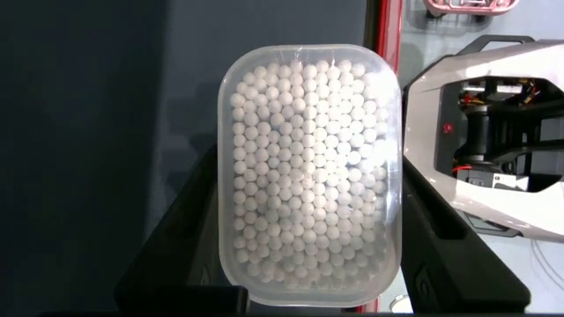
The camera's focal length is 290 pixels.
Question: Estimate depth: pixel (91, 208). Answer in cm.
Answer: 21.4 cm.

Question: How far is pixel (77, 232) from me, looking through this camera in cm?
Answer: 21.4 cm.

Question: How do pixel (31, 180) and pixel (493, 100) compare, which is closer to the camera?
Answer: Pixel (31, 180).

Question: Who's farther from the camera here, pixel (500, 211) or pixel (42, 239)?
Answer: Pixel (500, 211).

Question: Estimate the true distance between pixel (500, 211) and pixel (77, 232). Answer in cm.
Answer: 93.8 cm.

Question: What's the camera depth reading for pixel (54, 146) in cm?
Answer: 21.6 cm.

